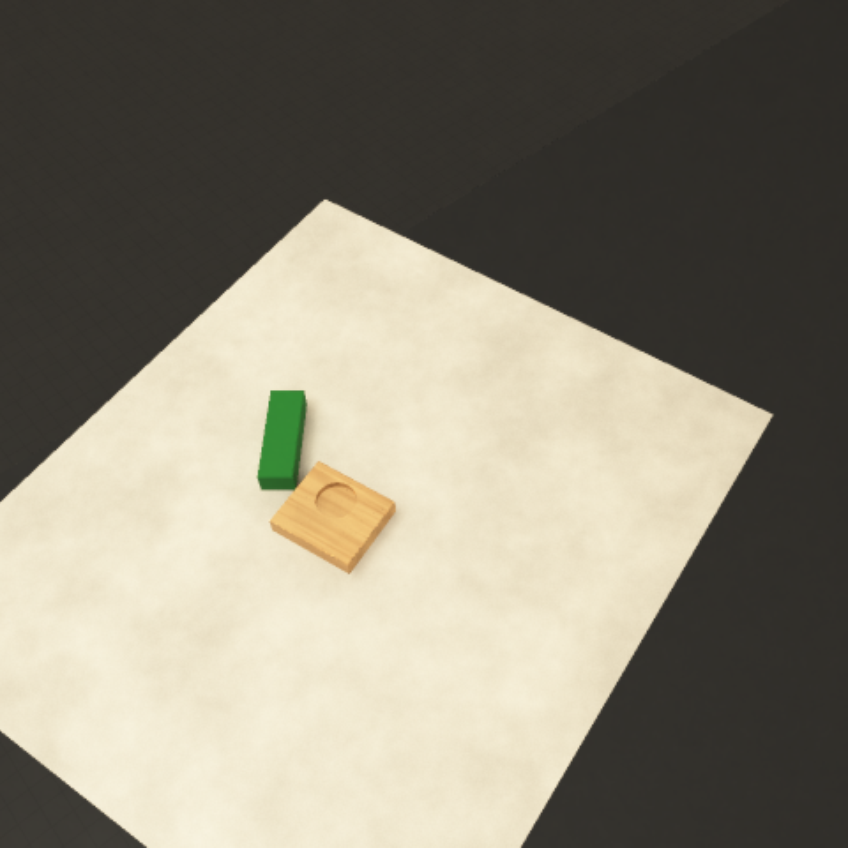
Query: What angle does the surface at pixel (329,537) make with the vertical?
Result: 90 degrees
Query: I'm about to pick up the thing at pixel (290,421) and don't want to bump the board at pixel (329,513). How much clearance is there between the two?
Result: 4 millimeters
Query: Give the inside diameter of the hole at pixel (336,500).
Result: 27 millimeters
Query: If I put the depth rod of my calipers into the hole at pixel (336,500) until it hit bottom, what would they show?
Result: 5 millimeters
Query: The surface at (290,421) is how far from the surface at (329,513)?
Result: 74 millimeters
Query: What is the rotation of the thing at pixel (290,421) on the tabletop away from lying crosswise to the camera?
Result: 88 degrees
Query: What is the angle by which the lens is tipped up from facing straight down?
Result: 35 degrees
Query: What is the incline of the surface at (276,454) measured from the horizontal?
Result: 0 degrees
